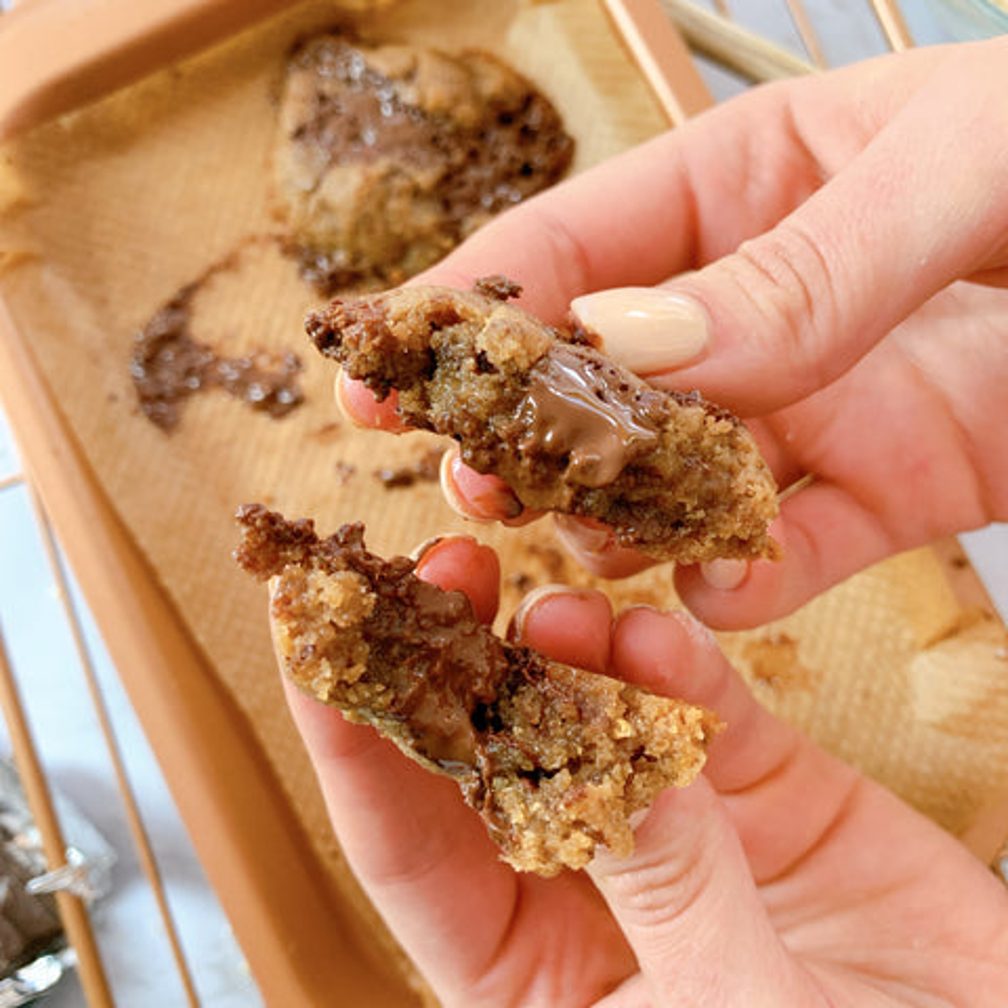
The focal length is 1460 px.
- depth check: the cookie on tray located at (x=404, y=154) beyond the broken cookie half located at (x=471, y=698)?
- yes
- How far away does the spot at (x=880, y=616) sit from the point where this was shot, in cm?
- I'd estimate 28.6 centimetres.
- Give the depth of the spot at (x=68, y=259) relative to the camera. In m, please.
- Depth: 0.301 metres.
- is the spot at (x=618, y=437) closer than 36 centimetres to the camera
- yes
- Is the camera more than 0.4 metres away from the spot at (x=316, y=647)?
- no
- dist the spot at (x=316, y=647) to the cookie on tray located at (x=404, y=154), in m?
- It comes to 0.151 metres.
